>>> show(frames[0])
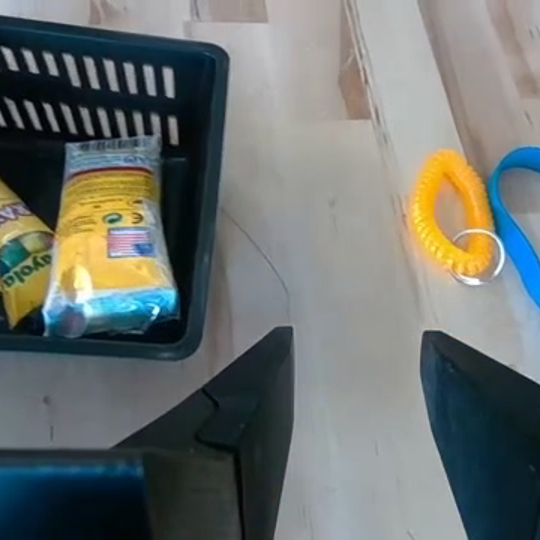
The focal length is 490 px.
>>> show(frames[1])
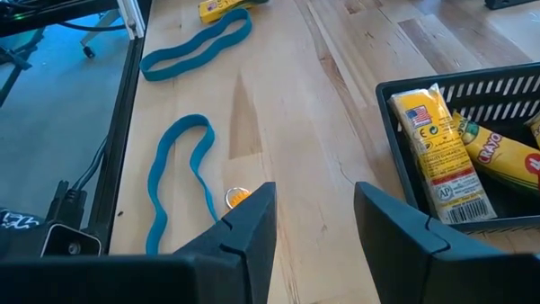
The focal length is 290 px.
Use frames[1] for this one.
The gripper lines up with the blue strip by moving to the left.
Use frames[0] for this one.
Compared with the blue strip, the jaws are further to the left in the image.
